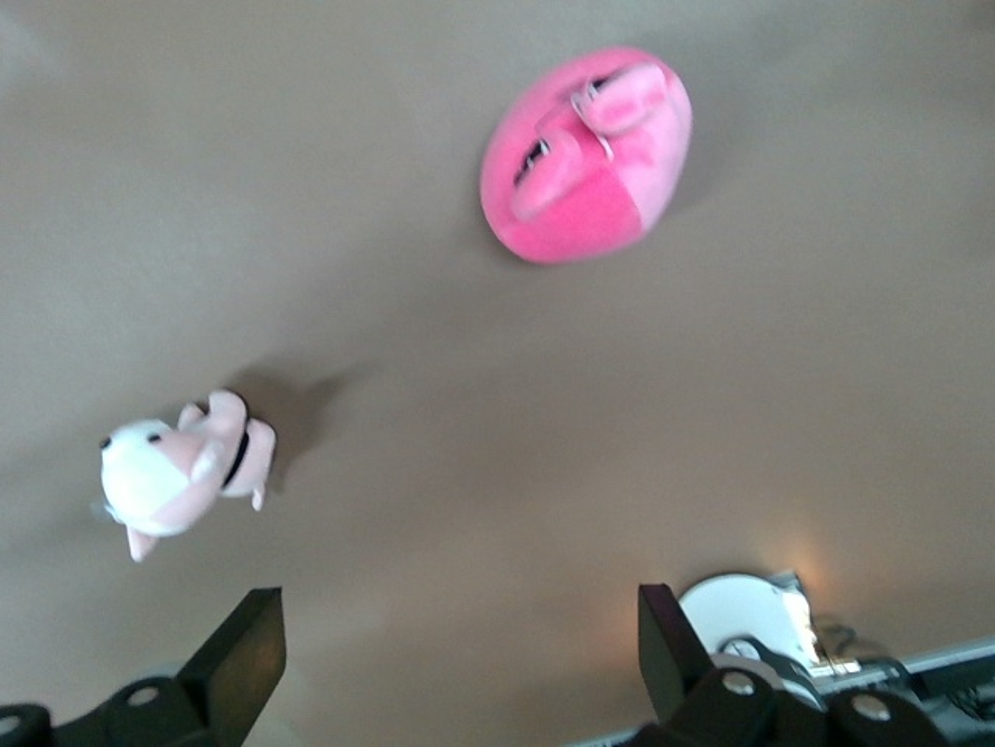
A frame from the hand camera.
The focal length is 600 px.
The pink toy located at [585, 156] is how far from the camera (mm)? 426 mm
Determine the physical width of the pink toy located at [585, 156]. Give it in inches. 5.8 in
